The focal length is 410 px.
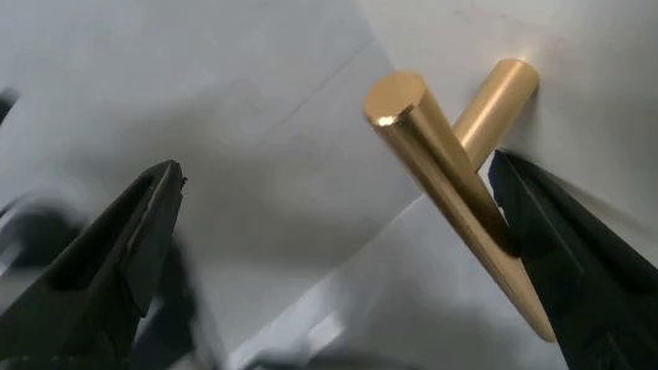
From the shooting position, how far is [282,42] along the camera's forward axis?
575 mm

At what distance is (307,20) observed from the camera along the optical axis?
567 millimetres

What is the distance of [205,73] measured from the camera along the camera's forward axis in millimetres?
566

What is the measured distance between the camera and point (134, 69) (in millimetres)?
529

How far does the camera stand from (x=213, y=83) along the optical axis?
0.58m

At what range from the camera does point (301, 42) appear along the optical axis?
22.84 inches

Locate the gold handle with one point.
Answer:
(457, 193)

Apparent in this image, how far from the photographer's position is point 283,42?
1.887 feet
